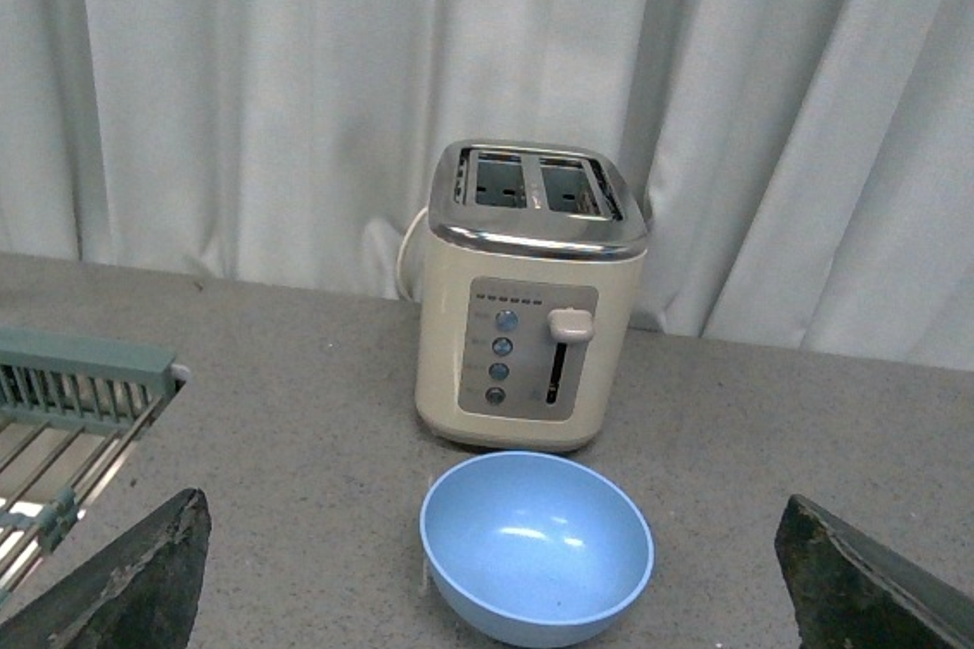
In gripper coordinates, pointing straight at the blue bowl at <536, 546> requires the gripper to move down.
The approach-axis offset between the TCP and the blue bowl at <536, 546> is 10.4 inches.
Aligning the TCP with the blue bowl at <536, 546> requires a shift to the right.
